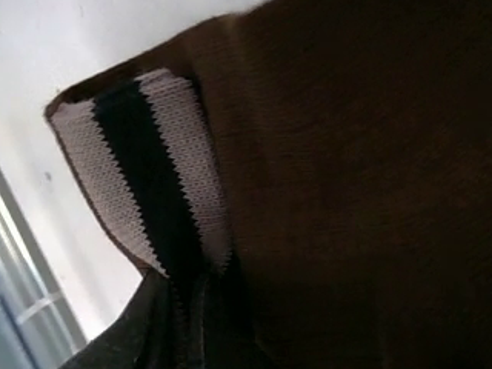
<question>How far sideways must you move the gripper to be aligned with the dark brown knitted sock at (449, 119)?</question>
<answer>4.2 cm right</answer>
